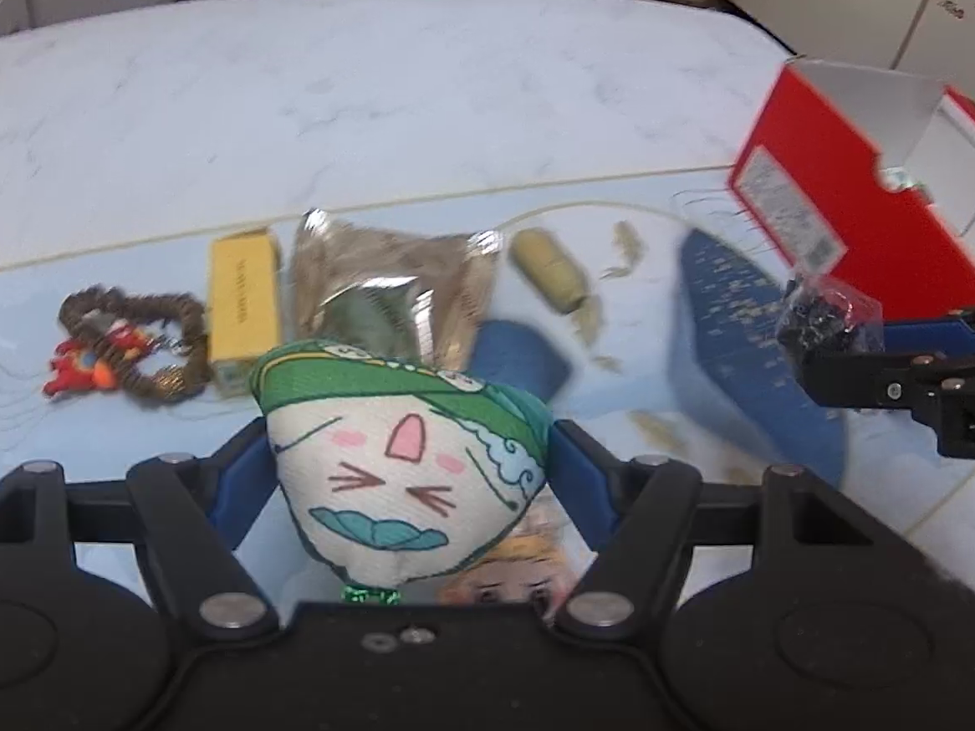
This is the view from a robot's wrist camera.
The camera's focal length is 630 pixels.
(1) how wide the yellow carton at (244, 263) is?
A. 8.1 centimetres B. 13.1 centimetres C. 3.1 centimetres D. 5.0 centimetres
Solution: C. 3.1 centimetres
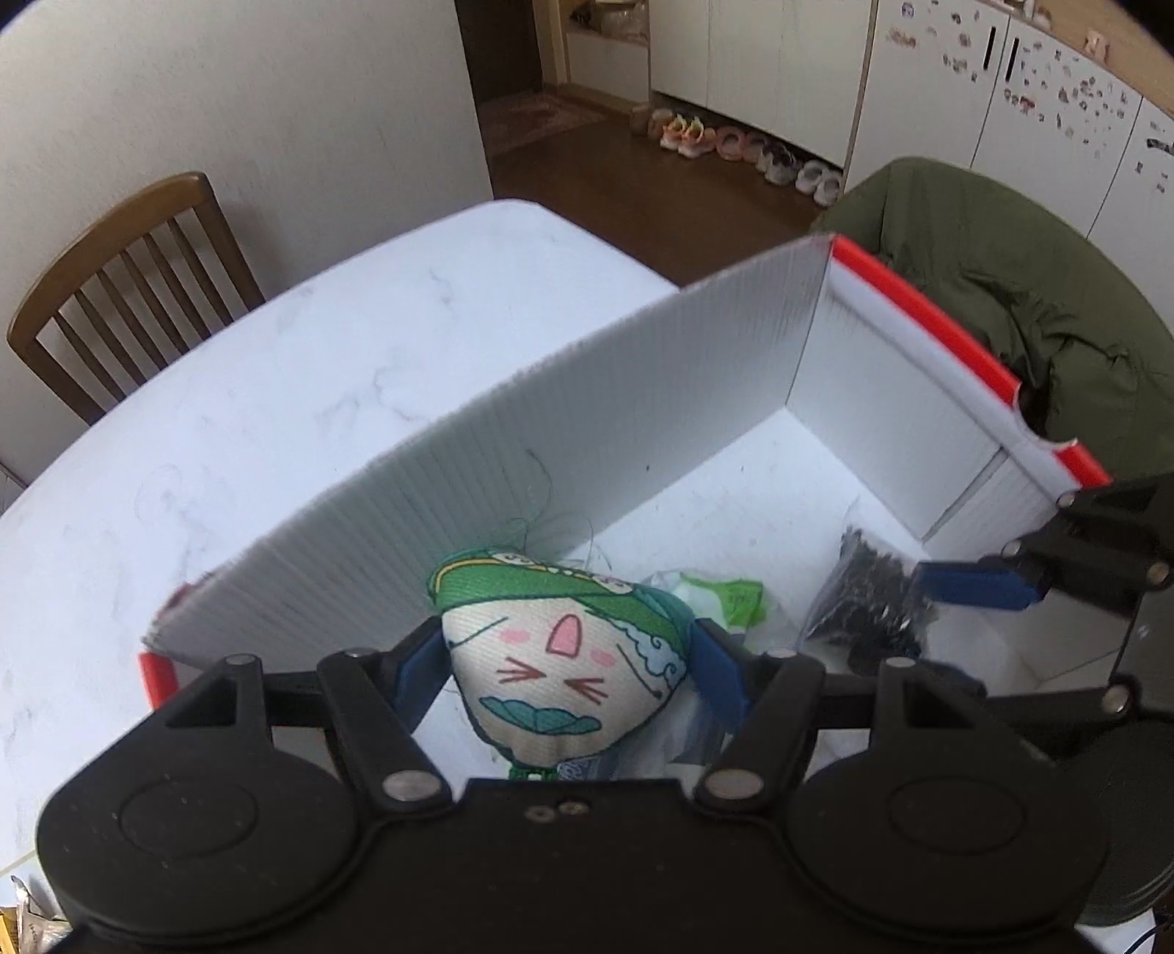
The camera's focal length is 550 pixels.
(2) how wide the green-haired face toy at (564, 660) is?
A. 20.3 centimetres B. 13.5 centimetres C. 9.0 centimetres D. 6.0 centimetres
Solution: D. 6.0 centimetres
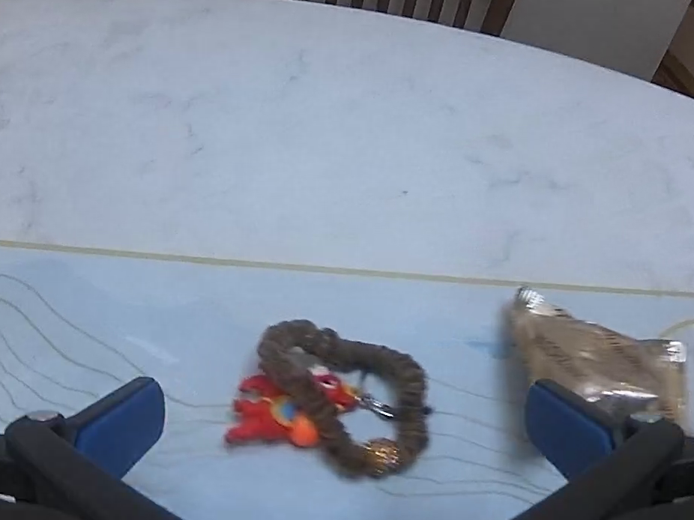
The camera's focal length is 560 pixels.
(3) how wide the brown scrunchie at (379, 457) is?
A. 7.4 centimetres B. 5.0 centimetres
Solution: A. 7.4 centimetres
